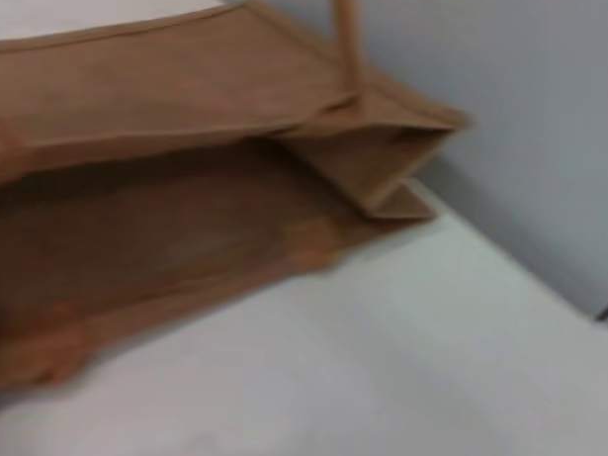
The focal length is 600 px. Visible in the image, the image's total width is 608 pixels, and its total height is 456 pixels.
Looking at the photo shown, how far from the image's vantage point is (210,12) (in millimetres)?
516

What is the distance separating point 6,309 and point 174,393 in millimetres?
92

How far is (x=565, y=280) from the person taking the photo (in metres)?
0.412

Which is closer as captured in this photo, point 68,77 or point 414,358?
point 414,358

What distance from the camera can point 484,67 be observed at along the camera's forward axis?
0.393m

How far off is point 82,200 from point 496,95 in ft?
0.887

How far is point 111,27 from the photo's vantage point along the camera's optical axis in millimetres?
478

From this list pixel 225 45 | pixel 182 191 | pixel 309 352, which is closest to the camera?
pixel 309 352

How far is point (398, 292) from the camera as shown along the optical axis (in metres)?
0.374

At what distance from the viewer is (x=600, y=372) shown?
364mm

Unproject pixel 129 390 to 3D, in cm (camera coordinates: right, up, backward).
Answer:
(-8.4, -7.8, -29.1)

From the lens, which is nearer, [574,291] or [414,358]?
[414,358]

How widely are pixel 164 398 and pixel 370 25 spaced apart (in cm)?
30.4

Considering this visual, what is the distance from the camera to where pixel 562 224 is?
0.397m

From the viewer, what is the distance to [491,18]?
0.376 m

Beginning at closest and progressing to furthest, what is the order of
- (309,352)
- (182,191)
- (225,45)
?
(309,352) < (182,191) < (225,45)

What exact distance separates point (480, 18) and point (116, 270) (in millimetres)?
271

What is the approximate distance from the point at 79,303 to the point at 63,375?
42mm

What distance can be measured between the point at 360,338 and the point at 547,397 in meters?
0.112

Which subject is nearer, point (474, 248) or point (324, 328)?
point (324, 328)

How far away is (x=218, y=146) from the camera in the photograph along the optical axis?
420mm

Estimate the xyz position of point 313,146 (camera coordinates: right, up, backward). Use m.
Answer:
(0.006, 0.053, -0.389)

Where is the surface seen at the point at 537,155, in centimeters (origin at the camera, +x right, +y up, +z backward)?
(15.2, 4.7, -39.0)
